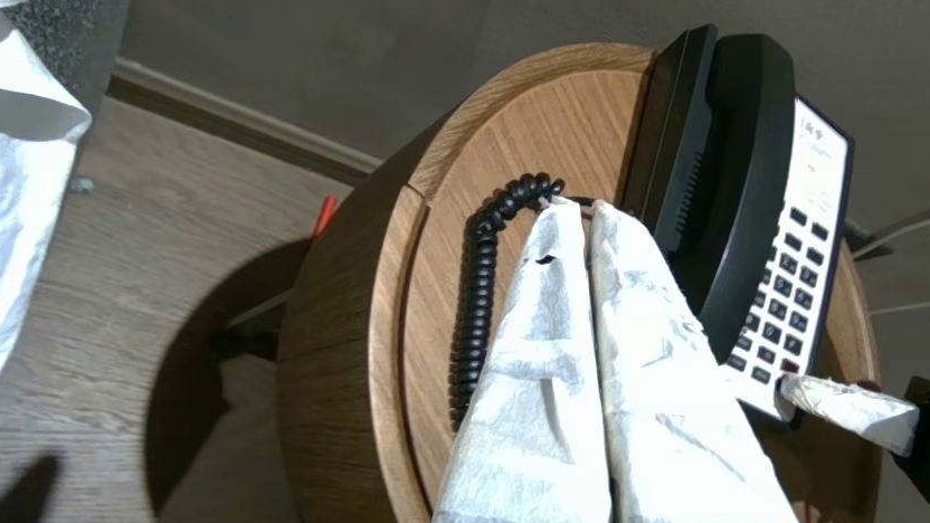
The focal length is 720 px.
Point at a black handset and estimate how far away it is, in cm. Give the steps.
Position in the image: (710, 159)
Opposite edges: (627, 170), (782, 207)
Apparent size = √((782 - 627)² + (207 - 170)²) = 159 px
Physical size ≈ 8.9 cm
Depth = focal length · physical size / apparent size = 720 · 8.9 / 159 = 40.3 cm
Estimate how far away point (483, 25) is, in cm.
63.0
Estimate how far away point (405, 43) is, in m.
0.674
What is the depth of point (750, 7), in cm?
55.7
